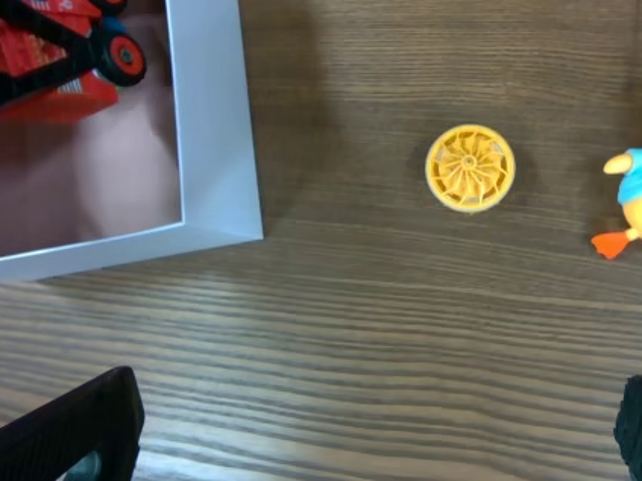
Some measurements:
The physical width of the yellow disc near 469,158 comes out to 5.0 centimetres.
